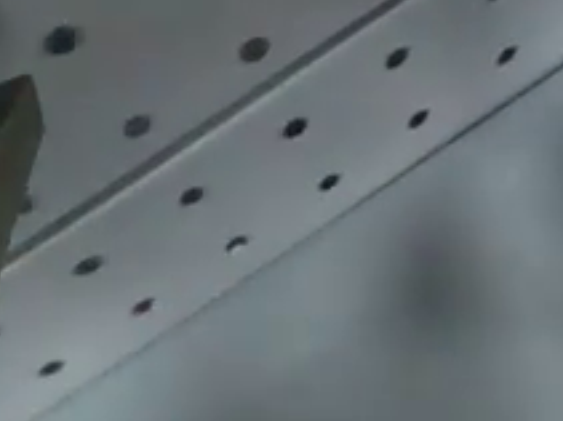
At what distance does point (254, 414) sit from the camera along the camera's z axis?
0.19 metres

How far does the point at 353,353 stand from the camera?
190mm

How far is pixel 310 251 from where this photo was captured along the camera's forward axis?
0.20 meters

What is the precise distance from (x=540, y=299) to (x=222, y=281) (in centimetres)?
7.0

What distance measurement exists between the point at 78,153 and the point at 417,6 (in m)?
0.07

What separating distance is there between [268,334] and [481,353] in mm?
47

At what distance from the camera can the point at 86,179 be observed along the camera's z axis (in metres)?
0.16

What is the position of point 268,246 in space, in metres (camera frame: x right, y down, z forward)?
(-0.003, 0.008, 0.199)

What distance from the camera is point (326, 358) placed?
19.1cm

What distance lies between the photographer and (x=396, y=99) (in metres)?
0.18

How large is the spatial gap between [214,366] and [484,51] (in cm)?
9.1

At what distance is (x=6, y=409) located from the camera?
7.71 inches

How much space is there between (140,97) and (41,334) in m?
0.06

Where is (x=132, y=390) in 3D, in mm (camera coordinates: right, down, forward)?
(-33, 40, 200)

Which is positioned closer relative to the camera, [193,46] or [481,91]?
[193,46]

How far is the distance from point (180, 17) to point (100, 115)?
0.074 feet

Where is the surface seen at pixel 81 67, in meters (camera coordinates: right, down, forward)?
(-0.032, -0.023, 0.140)

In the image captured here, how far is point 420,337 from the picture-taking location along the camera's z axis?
7.37 inches

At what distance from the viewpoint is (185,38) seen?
14.5cm

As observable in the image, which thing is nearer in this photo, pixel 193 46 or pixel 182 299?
pixel 193 46
